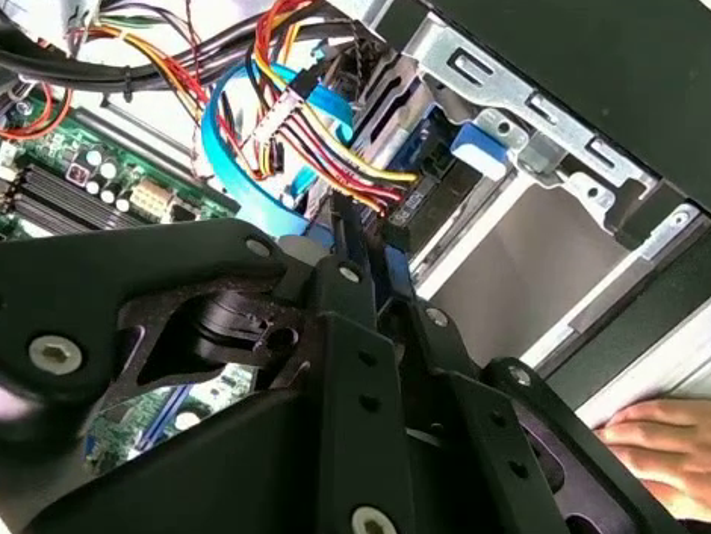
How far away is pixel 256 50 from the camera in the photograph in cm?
17.0

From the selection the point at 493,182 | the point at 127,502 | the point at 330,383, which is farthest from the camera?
the point at 493,182

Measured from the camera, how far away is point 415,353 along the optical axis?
11.7 centimetres

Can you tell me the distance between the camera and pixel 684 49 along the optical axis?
153 mm

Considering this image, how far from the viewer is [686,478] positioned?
0.404 metres

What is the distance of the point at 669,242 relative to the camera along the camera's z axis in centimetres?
18.5

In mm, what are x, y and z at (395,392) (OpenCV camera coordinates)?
(6, 19, 88)

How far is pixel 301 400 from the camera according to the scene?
0.289 ft

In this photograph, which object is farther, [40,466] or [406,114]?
[406,114]

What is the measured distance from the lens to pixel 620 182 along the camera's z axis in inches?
6.86

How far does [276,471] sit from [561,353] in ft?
0.494

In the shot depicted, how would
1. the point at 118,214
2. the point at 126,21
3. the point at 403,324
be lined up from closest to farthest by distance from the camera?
the point at 403,324
the point at 126,21
the point at 118,214

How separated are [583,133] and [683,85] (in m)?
0.026

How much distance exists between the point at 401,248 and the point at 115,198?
232 millimetres

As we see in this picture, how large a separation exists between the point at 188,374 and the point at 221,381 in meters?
0.317

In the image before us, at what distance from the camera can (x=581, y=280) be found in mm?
209

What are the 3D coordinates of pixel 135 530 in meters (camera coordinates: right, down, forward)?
(-0.022, 0.027, 0.058)

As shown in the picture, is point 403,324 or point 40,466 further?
point 403,324

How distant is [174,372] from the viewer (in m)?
0.100

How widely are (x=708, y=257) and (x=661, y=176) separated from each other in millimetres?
32

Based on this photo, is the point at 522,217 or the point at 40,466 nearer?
the point at 40,466

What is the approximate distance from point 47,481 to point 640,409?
43.7cm

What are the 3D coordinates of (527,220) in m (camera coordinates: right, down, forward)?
(0.083, -0.023, 0.296)
